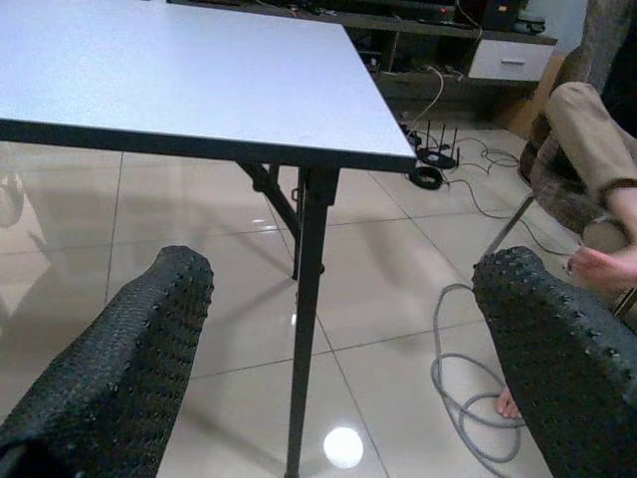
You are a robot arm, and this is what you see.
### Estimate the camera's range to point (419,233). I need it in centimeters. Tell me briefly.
Around 140.0 centimetres.

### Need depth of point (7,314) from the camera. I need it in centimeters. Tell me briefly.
Maybe 95.4 centimetres.

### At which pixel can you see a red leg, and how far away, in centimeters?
This image doesn't seem to have a red leg in it.

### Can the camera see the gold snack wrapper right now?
No

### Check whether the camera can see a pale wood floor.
No

